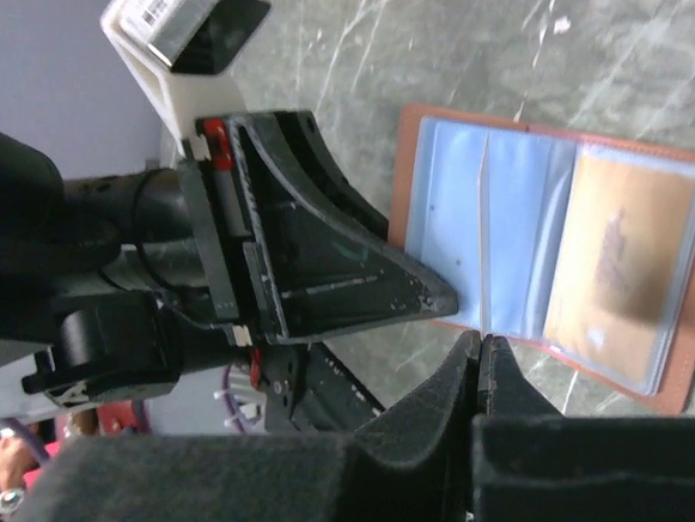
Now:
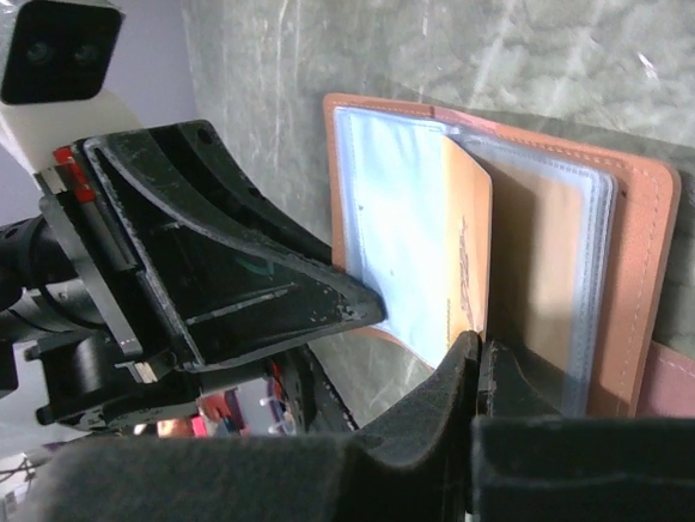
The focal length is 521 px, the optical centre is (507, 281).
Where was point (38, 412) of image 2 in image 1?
[24, 380]
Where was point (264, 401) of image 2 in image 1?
[219, 394]
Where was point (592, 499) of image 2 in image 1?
on the gripper
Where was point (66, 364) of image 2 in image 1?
[58, 330]
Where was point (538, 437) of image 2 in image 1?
on the gripper
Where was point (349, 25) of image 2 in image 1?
[443, 49]
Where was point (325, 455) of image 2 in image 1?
on the gripper
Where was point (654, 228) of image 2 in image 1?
out of view
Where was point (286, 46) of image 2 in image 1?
[347, 55]
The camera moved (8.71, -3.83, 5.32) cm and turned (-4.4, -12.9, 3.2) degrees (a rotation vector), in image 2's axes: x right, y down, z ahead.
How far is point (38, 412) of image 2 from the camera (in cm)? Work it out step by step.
In image 1: (24, 380)
Lens distortion: small
With the camera's turn undone = (24, 380) rotated by (4.4, 12.9, -3.2) degrees = (215, 347)
Disparity in x = 215 - 38 = 177 px
Pixels from centre = 215 - 507 = -292 px
Depth = (focal length * move right - pixels from centre * move ahead) / disparity = (521 * 8.71 - (-292) * 5.32) / 177 = (4537.91 - (-1553.44)) / 177 = 6091.35 / 177 = 34.4 cm
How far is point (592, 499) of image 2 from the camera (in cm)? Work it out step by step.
In image 1: it moves with the camera, so can't triangulate
Estimated depth ~ 3.1 cm
